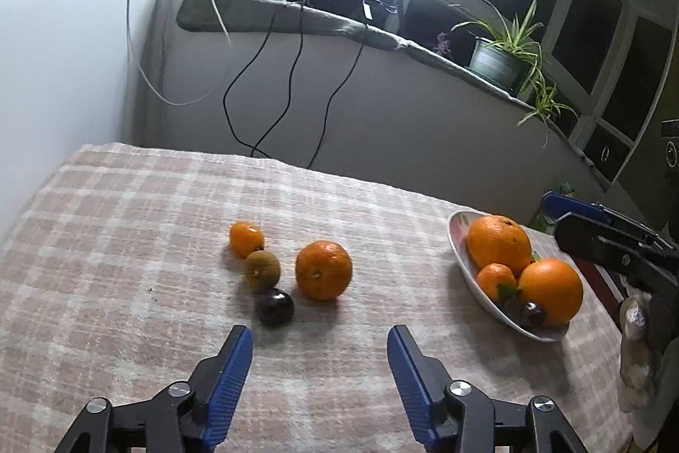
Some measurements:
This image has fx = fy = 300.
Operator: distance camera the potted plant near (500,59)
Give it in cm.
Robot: 51.9 cm
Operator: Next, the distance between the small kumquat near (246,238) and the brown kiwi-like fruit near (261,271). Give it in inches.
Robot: 1.3 in
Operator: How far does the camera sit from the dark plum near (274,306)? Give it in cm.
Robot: 17.7 cm
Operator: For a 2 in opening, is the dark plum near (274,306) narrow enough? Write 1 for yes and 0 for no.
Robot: 1
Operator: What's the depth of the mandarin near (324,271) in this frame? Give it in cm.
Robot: 18.8 cm
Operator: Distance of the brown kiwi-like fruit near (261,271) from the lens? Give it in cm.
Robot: 18.9 cm
